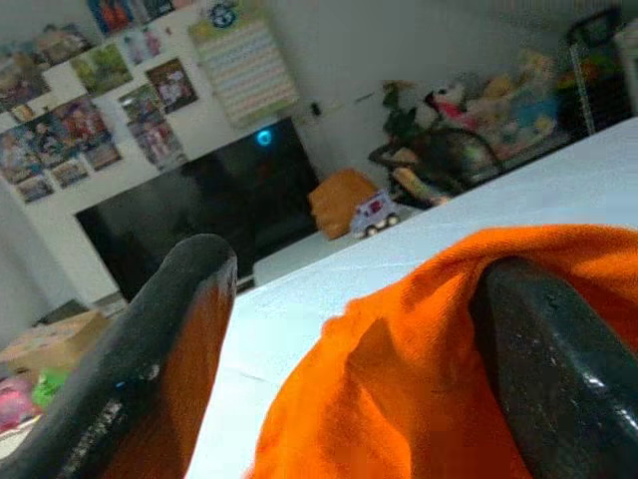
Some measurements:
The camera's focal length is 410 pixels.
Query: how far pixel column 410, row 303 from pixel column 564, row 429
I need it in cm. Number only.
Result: 3.7
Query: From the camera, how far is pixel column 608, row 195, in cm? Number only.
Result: 42.7
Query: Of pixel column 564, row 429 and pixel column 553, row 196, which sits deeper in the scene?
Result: pixel column 553, row 196
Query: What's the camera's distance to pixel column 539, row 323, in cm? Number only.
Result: 6.9
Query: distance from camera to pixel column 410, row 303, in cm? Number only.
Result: 9.2
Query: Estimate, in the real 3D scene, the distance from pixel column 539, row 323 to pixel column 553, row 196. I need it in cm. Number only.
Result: 49.3
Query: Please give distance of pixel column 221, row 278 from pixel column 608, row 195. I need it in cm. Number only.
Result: 47.8
